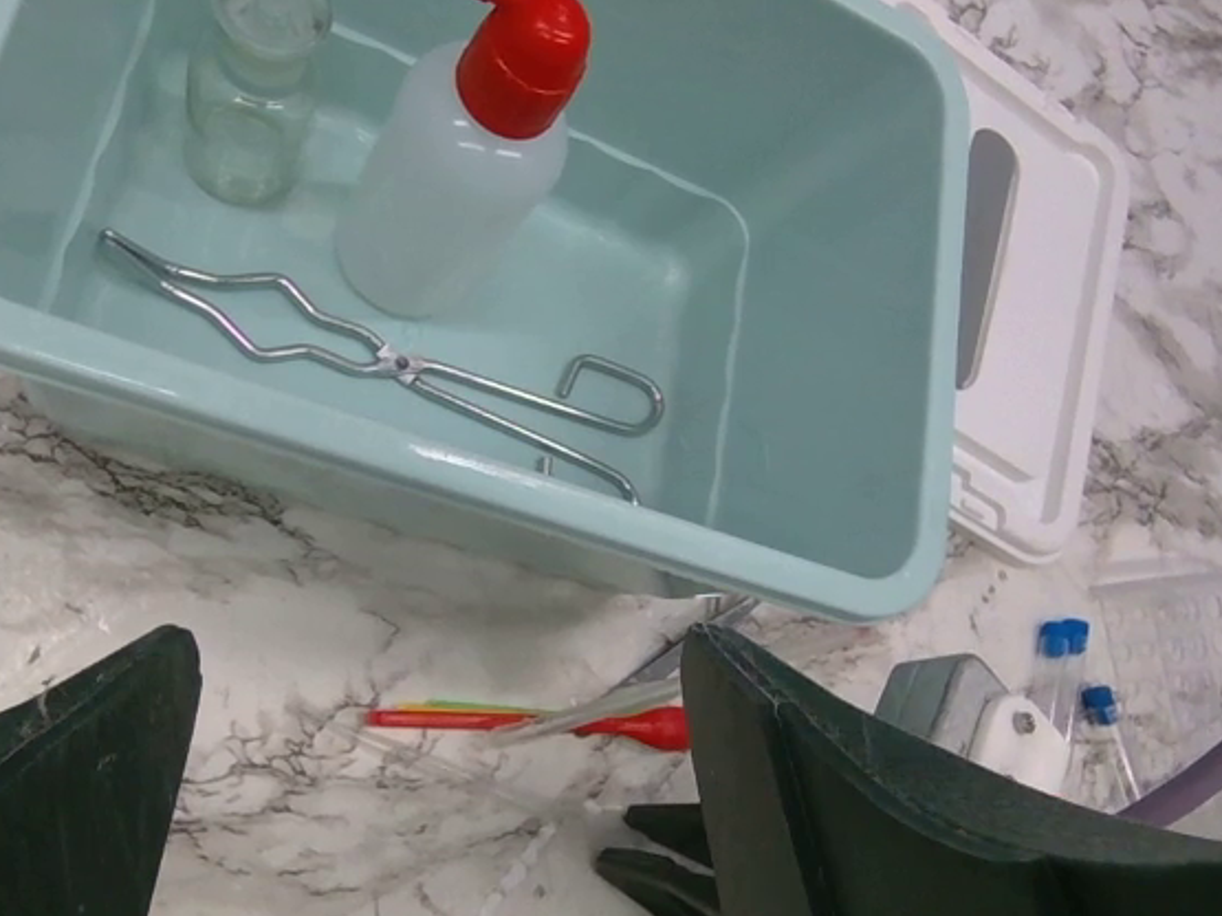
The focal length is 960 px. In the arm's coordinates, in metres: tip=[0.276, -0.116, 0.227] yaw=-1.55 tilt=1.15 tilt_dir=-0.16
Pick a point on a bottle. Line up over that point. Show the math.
Bottle: pixel (465, 161)
Going straight down, the gripper lands at: (249, 717)
Gap right in the image ~ 0.041 m
Gap up in the image ~ 0.165 m
Image right, in the arm's axes = (cos(yaw), sin(yaw)) = (cos(-1.55), sin(-1.55)) = (0.021, -1.000)
Image up, in the arm's axes = (-sin(yaw), cos(yaw)) = (1.000, 0.021)
Move = gap right * image right + gap up * image up = 0.041 * (0.021, -1.000) + 0.165 * (1.000, 0.021) = (0.166, -0.038) m
Goal = tip + move = (0.276, -0.116) + (0.166, -0.038) = (0.442, -0.154) m
Distance to move = sqrt(0.166**2 + (-0.038)**2) = 0.170 m
Lined up before moving (within 0.02 m)? 0.170 >= 0.02, so no
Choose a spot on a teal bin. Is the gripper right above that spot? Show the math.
Teal bin: pixel (732, 260)
Going straight down, the gripper lands at: (249, 717)
Gap right in the image ~ 0.191 m
Gap up in the image ~ 0.197 m
Image right, in the arm's axes = (cos(yaw), sin(yaw)) = (cos(-1.55), sin(-1.55)) = (0.021, -1.000)
Image up, in the arm's axes = (-sin(yaw), cos(yaw)) = (1.000, 0.021)
Move = gap right * image right + gap up * image up = 0.191 * (0.021, -1.000) + 0.197 * (1.000, 0.021) = (0.201, -0.187) m
Goal = tip + move = (0.276, -0.116) + (0.201, -0.187) = (0.477, -0.303) m
Distance to move = sqrt(0.201**2 + (-0.187)**2) = 0.275 m
Lined up (within 0.02 m)? 0.275 >= 0.02, so no
